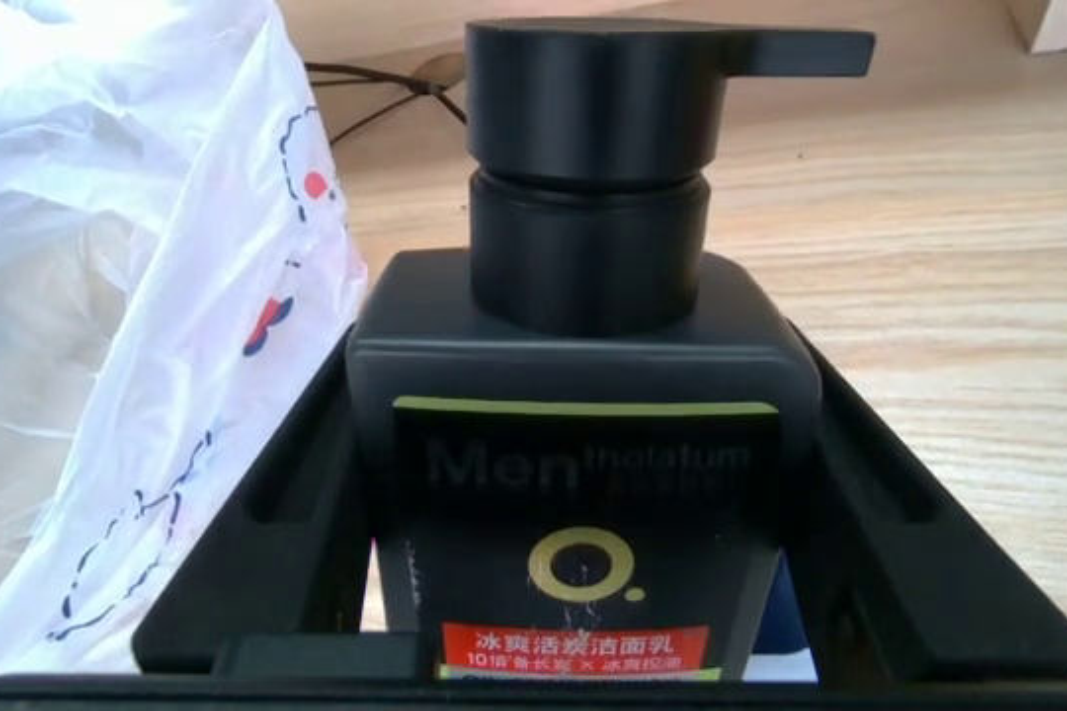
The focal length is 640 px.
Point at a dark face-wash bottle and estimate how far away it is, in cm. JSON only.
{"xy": [585, 378], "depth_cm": 8.2}
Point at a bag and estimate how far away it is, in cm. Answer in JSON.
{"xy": [119, 395], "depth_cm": 20.3}
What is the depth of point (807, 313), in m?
0.26
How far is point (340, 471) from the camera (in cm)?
8.5
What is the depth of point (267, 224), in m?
0.24
